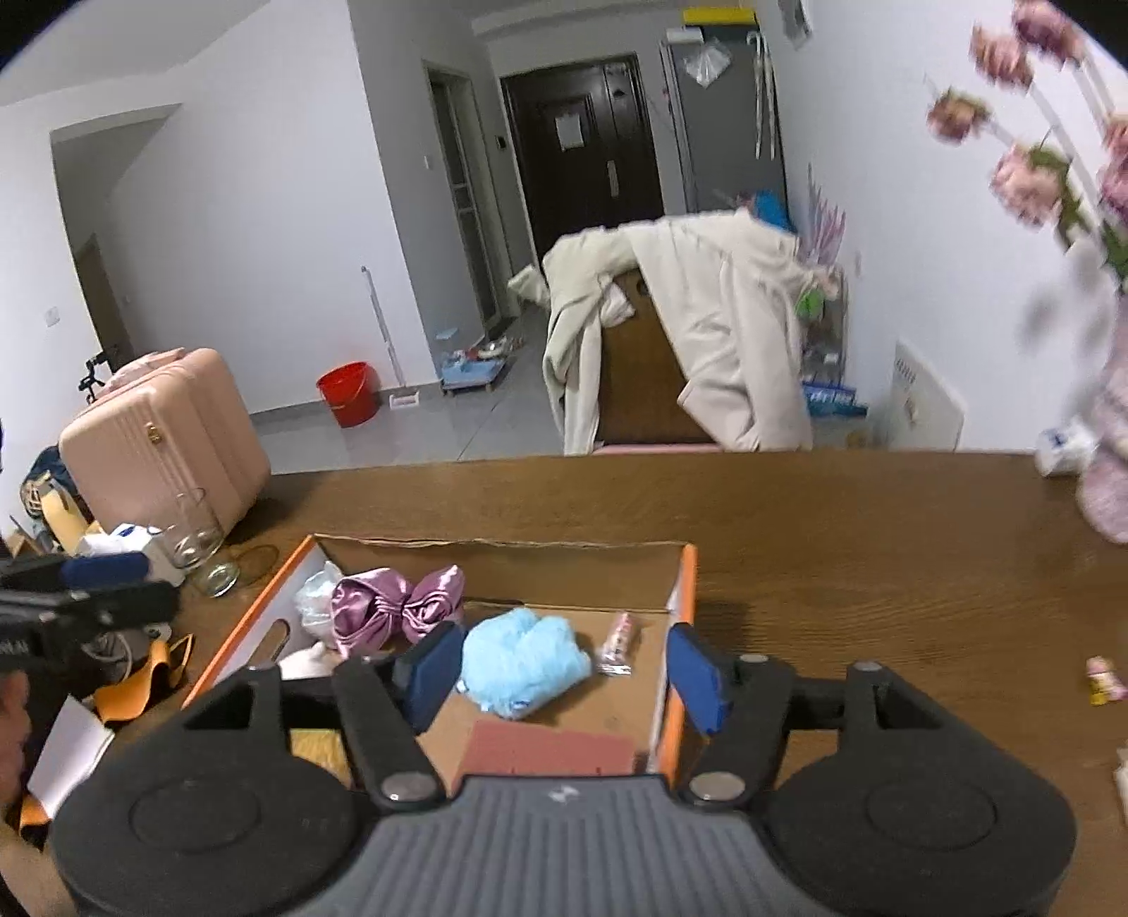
Drag the pink suitcase at pixel x=170, y=428 horizontally toward the nearest side edge of the frame. Which of its sides is at the back, left or right?
Right
Moving the pink suitcase at pixel x=170, y=428 away from the photo's centre by pulling: which side is the puller on, left or right?
Left
